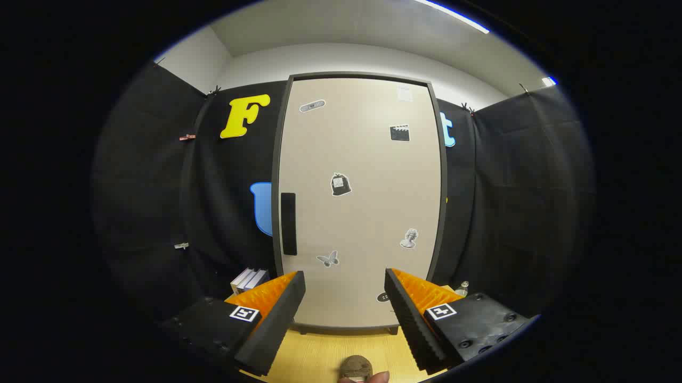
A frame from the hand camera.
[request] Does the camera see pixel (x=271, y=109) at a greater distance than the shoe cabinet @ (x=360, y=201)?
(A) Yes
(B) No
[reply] (A)
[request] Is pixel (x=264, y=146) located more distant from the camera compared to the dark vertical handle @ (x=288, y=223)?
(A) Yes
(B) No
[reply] (A)
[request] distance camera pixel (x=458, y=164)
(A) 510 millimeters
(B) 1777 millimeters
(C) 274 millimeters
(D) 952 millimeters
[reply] (D)
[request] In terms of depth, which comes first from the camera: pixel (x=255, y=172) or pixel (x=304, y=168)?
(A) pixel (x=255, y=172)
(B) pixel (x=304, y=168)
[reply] (B)
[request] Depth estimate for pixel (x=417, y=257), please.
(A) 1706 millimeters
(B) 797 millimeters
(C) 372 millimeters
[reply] (C)
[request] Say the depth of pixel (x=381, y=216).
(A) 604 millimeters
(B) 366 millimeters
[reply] (B)
